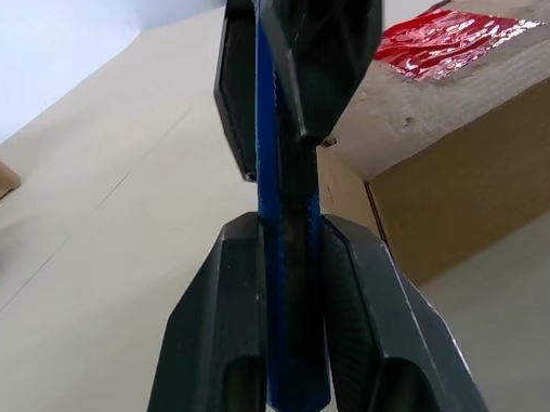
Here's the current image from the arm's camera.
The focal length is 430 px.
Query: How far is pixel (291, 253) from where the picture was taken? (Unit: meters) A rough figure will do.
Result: 0.09 meters.
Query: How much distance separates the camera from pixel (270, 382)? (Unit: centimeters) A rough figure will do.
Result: 8 centimeters.
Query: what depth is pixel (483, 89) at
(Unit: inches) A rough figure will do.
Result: 6 inches.
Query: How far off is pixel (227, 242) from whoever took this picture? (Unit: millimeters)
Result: 76 millimeters.
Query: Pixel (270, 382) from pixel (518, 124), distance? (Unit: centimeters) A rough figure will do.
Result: 12 centimeters.
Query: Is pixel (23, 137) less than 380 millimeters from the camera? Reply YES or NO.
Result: NO.
